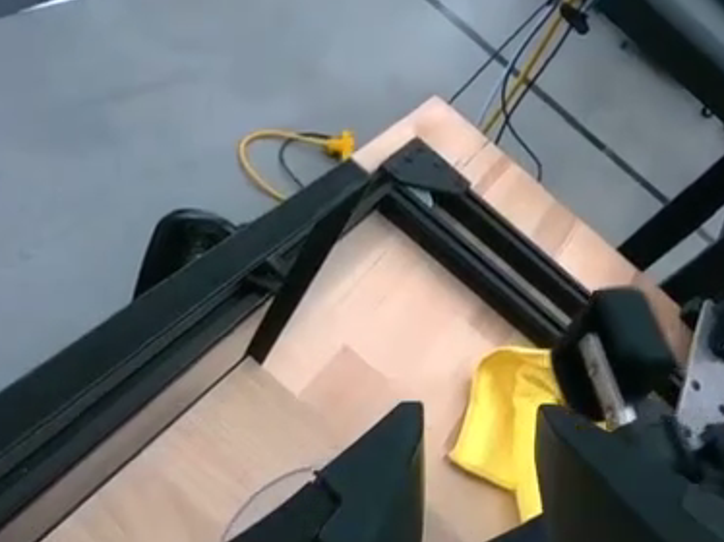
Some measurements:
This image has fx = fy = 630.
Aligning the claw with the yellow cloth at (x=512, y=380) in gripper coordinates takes 4.7 centimetres to the right and 12.7 centimetres down.
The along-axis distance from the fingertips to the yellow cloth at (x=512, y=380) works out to 28.8 centimetres.
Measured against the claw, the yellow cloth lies right.
